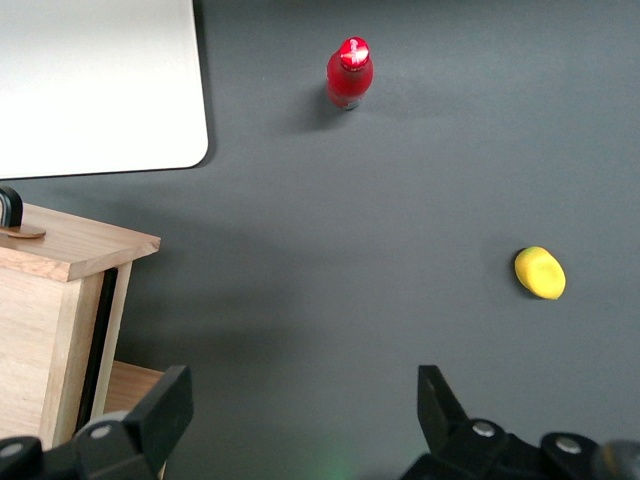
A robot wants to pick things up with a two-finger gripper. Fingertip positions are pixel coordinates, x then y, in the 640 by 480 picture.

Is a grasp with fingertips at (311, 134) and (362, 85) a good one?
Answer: No

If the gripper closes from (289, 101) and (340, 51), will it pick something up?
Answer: No

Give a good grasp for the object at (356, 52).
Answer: [[322, 59], [378, 78]]

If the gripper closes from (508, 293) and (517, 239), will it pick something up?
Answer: No

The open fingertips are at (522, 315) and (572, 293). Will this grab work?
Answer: No

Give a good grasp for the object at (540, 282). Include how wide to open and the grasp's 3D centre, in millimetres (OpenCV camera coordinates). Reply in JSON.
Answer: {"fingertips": [[530, 242], [536, 298]], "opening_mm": 88, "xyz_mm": [314, 46, 574]}

